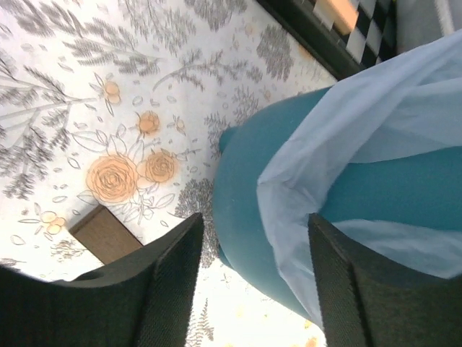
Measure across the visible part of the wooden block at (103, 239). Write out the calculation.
True size ~ 3.0 cm
Endpoints: (91, 251), (121, 223)
Apparent size = sqrt((121 - 91)**2 + (251 - 223)**2) = 41 px
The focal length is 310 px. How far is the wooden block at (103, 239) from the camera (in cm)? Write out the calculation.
Depth = focal length * true size / apparent size = 310 * 3.0 / 41 = 22.7 cm
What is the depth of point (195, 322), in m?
0.307
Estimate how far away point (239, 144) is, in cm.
25.5
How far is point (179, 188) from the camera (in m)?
0.289
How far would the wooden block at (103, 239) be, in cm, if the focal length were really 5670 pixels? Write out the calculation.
Depth = focal length * true size / apparent size = 5670 * 3.0 / 41 = 414.9 cm
